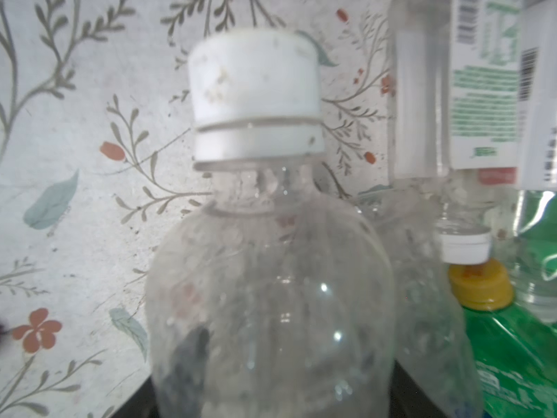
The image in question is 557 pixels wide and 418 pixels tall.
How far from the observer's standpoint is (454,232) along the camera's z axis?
13.3 cm

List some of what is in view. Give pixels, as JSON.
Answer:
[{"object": "clear white-capped bottle", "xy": [270, 275]}]

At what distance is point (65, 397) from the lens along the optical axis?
0.390 feet

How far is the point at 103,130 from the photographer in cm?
11.3

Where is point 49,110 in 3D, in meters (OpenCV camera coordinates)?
(-0.104, -0.042, 0.106)

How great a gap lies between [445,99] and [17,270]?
0.730 feet

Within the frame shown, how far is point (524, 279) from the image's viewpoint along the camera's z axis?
15.3 cm

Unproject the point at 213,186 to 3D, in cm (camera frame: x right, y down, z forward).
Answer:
(-3.6, -1.2, 12.9)

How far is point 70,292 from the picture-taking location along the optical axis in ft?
0.379

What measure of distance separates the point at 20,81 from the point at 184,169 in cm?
7.4

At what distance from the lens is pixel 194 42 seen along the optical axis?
120 millimetres

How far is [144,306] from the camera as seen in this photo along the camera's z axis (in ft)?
0.410

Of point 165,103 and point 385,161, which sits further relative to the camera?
point 385,161

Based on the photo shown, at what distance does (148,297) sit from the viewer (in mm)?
122

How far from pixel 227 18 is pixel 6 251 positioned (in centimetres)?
14.9

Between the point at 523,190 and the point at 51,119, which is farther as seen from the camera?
the point at 523,190

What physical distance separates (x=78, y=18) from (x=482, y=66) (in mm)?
204

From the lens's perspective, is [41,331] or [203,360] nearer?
[203,360]
